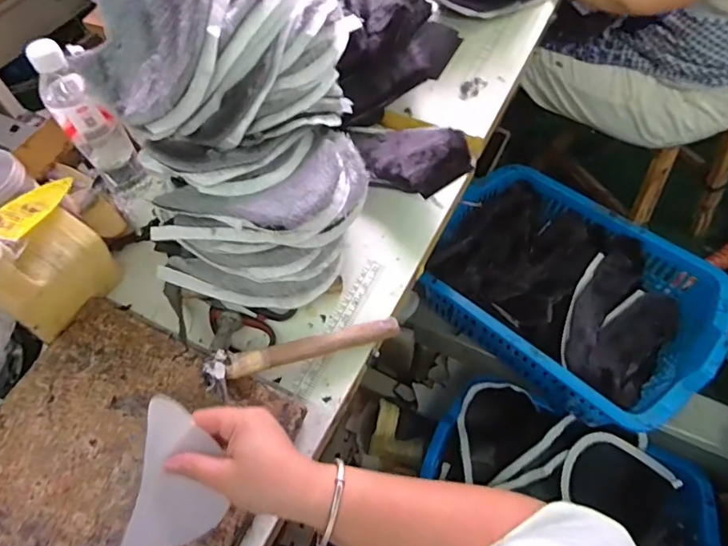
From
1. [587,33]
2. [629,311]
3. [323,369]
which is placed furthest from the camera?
[629,311]

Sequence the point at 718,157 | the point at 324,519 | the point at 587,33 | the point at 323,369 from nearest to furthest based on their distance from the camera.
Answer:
the point at 324,519 → the point at 323,369 → the point at 587,33 → the point at 718,157

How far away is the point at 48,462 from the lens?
0.46m

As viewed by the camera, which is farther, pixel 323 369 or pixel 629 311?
pixel 629 311

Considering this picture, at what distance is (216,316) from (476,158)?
41.8cm

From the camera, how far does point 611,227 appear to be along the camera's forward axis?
1.03 metres

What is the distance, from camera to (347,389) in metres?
0.53

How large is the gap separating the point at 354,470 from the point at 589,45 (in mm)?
929

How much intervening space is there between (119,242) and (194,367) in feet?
0.73

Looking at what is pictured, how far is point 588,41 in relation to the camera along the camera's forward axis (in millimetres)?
933

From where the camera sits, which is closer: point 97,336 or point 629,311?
point 97,336

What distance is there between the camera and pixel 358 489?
0.37 m

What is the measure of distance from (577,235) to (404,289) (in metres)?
0.61

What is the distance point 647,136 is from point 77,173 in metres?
1.06

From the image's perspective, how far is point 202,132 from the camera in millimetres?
520

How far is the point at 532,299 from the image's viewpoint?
3.119 feet

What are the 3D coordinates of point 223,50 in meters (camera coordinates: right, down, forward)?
(-0.133, -0.210, 0.440)

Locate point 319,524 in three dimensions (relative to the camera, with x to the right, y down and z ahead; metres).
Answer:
(-0.034, 0.184, 0.360)

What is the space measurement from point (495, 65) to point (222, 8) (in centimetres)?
46.3

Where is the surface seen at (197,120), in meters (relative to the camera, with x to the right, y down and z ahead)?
(-0.178, -0.163, 0.499)

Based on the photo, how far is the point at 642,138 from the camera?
1022 millimetres

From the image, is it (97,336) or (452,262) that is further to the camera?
(452,262)

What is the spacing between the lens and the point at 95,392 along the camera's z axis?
0.50 meters
